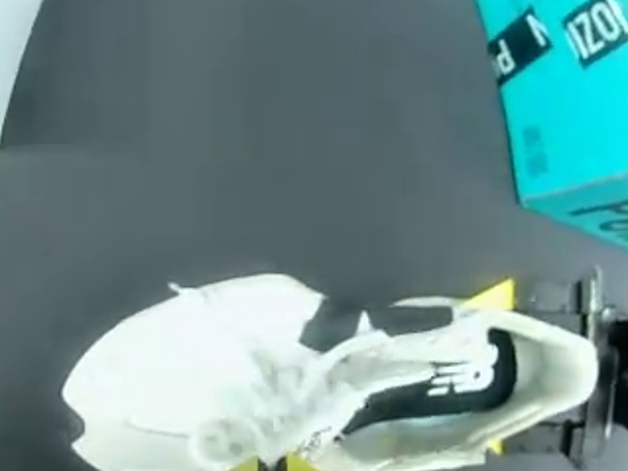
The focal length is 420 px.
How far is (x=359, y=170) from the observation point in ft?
0.938

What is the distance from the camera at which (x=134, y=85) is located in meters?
0.233

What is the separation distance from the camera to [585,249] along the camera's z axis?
1.317ft

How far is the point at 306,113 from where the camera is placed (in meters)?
0.277

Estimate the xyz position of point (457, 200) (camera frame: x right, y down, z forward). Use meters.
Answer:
(0.115, -0.031, 0.320)

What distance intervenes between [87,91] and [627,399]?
0.386m

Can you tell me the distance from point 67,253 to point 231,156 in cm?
11.3

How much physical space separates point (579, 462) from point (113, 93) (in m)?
0.381

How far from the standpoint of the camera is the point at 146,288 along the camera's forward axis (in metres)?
0.216

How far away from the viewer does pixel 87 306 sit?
0.658ft

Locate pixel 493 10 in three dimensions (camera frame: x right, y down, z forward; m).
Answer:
(0.195, -0.248, 0.373)

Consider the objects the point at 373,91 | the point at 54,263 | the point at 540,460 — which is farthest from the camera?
the point at 540,460

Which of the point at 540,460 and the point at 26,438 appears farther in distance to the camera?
the point at 540,460

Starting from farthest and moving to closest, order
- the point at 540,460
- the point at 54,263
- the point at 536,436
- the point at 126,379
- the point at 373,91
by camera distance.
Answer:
the point at 540,460 → the point at 373,91 → the point at 536,436 → the point at 54,263 → the point at 126,379

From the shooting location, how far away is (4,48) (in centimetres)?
17.2

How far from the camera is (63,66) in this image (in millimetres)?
215

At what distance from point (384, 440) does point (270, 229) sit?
140 mm

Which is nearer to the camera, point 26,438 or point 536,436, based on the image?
point 26,438

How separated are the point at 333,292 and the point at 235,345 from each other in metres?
0.097

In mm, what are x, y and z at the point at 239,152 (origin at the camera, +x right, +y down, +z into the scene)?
(-45, -52, 253)

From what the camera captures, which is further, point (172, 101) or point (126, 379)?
point (172, 101)

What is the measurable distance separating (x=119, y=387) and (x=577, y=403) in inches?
9.80

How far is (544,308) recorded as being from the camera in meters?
0.248
